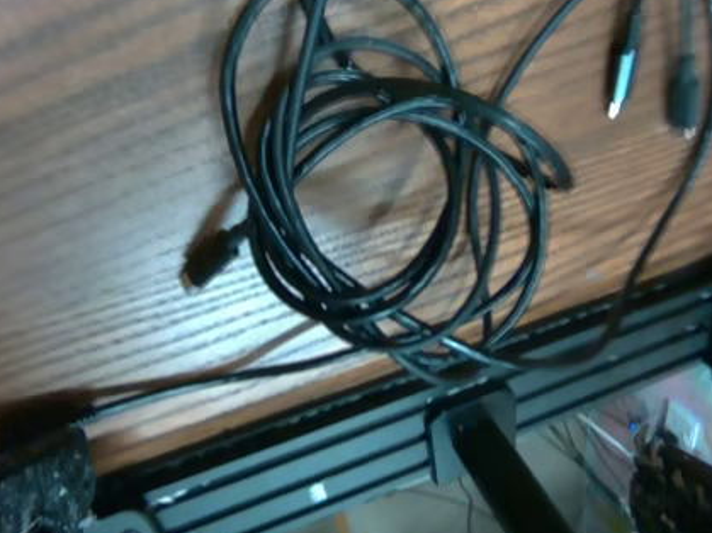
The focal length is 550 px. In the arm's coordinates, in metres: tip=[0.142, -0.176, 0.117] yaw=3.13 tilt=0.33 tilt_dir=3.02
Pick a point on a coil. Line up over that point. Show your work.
Coil: at (388, 182)
Going straight down, the gripper lands at: (266, 228)
Gap right in the picture: about 0.054 m
Gap up in the picture: about 0.001 m
Picture right, in the arm's axes = (cos(yaw), sin(yaw)) = (cos(3.13), sin(3.13)) = (-1.000, 0.012)
Picture up, in the arm's axes = (-sin(yaw), cos(yaw)) = (-0.012, -1.000)
Move = gap right * picture right + gap up * picture up = 0.054 * (-1.000, 0.012) + 0.001 * (-0.012, -1.000) = (-0.054, 0.000) m
Goal = tip + move = (0.142, -0.176) + (-0.054, 0.000) = (0.088, -0.176) m
Length of the move = sqrt((-0.054)^2 + 0.000^2) = 0.054 m
Lined up before the move (within 0.02 m)? 0.054 >= 0.02, so no
